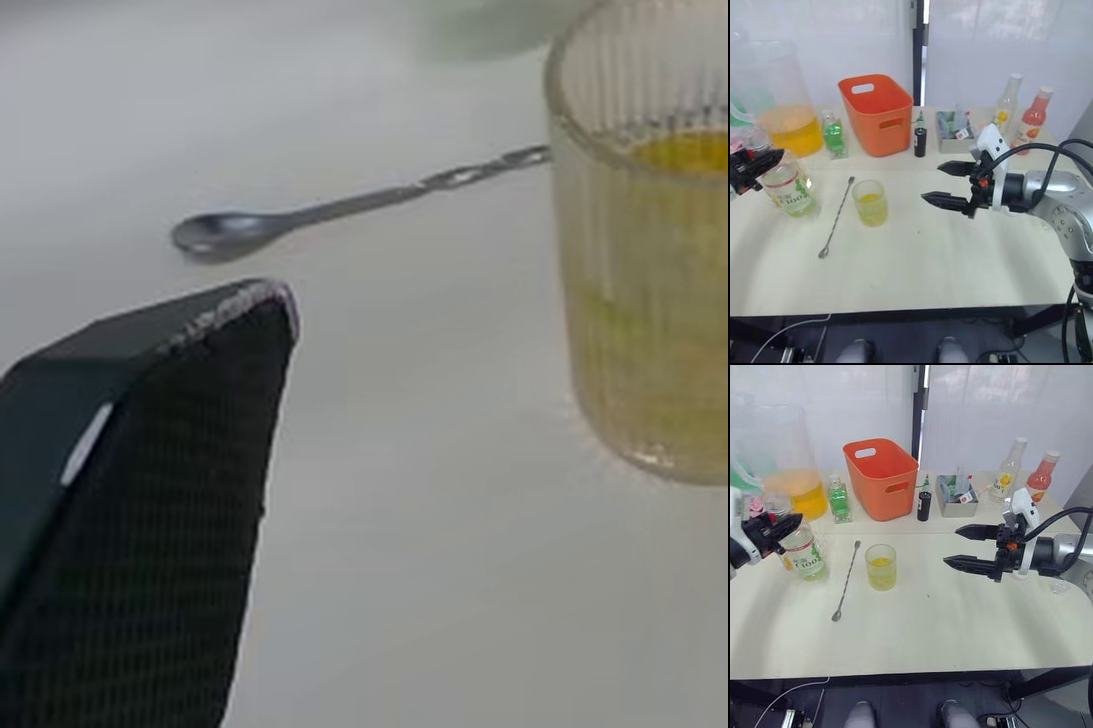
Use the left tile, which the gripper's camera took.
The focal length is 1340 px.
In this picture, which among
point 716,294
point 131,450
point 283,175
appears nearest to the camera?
point 131,450

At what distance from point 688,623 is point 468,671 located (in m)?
0.05

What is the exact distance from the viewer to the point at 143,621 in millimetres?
78

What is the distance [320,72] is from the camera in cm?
41.7

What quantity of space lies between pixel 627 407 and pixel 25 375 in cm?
23.2

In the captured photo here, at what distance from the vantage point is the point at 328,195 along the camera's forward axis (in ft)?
1.25

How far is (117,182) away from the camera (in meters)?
0.40

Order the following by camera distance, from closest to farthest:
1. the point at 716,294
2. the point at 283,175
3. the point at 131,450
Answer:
1. the point at 131,450
2. the point at 716,294
3. the point at 283,175

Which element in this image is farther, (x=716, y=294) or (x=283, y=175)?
(x=283, y=175)

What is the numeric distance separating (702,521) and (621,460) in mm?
25

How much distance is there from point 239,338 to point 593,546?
21.5cm

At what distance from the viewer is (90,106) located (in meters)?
0.42

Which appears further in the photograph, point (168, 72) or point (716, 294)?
point (168, 72)

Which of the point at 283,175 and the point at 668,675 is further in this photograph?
the point at 283,175

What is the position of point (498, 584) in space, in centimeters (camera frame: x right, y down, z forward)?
(2.9, 4.7, 29.6)

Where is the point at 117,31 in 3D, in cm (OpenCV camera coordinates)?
(-7.9, -10.7, 44.6)

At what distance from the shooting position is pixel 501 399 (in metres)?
0.33

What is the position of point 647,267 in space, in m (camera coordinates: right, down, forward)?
(0.056, -0.019, 0.261)

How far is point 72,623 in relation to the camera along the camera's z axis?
0.07m

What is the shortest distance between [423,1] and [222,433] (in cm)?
36.5

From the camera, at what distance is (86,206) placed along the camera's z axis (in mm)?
393

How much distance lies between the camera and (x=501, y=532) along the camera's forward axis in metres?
0.30
